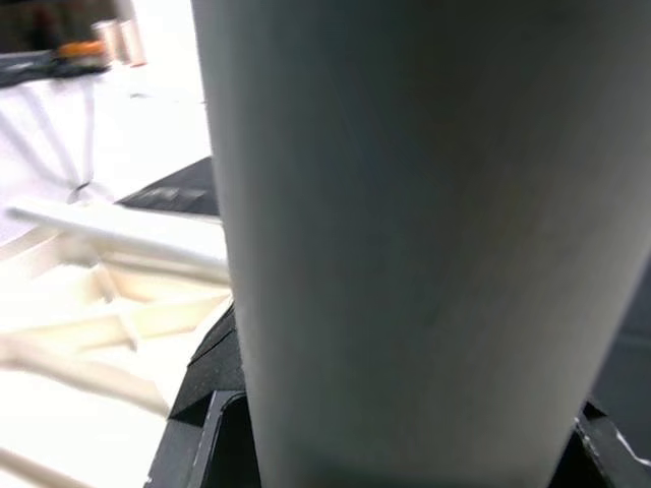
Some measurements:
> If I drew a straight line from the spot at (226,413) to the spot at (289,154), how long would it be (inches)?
1.7 in.
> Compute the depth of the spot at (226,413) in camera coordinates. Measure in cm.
6.1 cm.
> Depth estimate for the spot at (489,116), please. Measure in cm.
3.6 cm.
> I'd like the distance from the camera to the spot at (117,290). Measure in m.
0.394 m.
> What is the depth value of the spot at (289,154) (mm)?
42 mm.
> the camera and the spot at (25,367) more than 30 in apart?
No.
